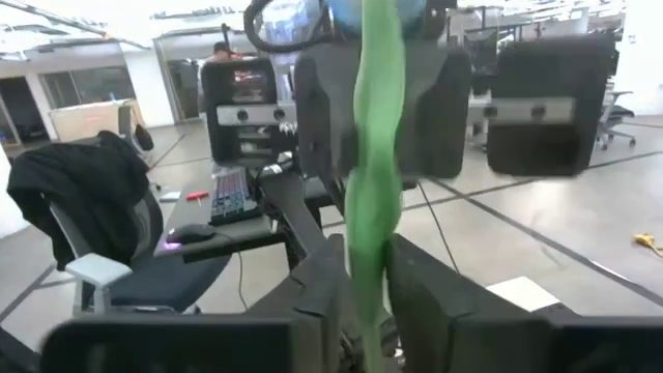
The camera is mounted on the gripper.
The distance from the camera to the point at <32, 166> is 3.9 feet.
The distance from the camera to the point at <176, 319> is 0.1 feet.
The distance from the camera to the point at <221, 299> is 6.7 feet.
